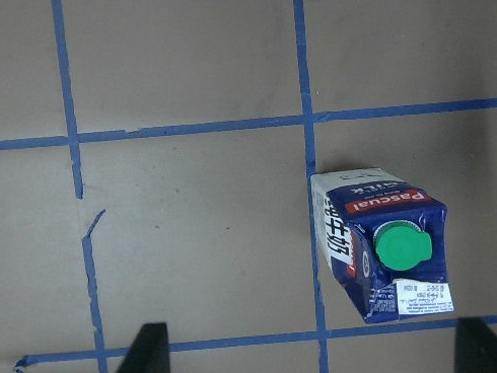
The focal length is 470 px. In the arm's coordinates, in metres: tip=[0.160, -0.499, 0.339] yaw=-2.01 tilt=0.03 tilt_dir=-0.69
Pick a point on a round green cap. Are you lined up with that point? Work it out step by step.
Round green cap: pixel (404, 245)
Spot straight below the gripper: (284, 194)
Offset right in the picture ≈ 0.074 m
Offset up in the picture ≈ -0.009 m
Picture right, in the arm's axes = (cos(yaw), sin(yaw)) = (cos(-2.01), sin(-2.01)) = (-0.425, -0.905)
Picture up, in the arm's axes = (-sin(yaw), cos(yaw)) = (0.905, -0.425)
Move = offset right × picture right + offset up × picture up = 0.074 × (-0.425, -0.905) + (-0.009) × (0.905, -0.425) = (-0.040, -0.063) m
New position = tip + move = (0.160, -0.499) + (-0.040, -0.063) = (0.120, -0.562) m
Distance to move = √((-0.040)² + (-0.063)²) = 0.075 m
Lined up (within 0.02 m)? 0.075 ≥ 0.02, so no
